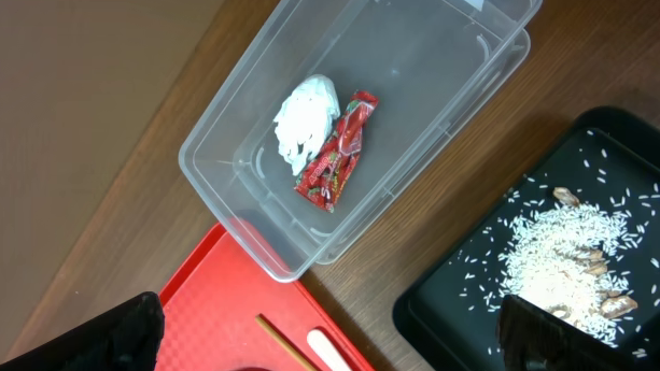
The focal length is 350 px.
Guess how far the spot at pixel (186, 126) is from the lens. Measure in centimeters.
49.3cm
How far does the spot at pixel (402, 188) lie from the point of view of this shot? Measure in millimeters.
374mm
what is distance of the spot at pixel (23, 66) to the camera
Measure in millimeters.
368mm
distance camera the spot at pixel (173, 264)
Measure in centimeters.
49.7cm
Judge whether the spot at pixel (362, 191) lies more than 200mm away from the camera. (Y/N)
Y
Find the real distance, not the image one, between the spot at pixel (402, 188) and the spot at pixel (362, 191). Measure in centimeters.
4.4cm
